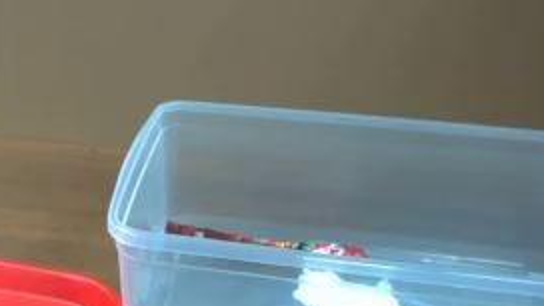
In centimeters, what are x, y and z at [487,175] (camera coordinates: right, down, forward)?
(13.8, 1.5, 46.4)

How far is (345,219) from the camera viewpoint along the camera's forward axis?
18.91 inches

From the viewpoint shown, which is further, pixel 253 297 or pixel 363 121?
pixel 363 121

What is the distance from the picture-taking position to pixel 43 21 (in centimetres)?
57.2

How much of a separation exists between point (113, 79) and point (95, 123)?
0.163 feet

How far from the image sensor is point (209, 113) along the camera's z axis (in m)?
0.438

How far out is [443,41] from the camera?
60.2cm

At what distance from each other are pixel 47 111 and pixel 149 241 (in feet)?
1.221

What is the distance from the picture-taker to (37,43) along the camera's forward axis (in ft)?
1.904

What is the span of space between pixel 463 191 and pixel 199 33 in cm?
26.2

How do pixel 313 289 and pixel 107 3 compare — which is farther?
pixel 107 3

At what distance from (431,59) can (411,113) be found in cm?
5.2

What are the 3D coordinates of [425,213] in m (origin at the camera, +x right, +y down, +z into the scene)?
(0.102, 0.042, 0.477)

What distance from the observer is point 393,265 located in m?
0.292

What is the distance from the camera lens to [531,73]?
0.619 m

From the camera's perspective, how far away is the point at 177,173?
1.494 ft

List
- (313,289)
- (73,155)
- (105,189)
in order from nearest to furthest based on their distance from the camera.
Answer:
(313,289)
(105,189)
(73,155)

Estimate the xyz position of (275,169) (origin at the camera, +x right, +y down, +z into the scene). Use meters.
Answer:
(0.000, 0.011, 0.460)

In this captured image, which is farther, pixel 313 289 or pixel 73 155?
pixel 73 155

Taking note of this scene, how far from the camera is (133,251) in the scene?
29.0 centimetres

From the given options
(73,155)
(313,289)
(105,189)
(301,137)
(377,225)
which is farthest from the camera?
(73,155)

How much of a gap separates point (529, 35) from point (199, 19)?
280 mm

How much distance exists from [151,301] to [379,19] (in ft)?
1.218
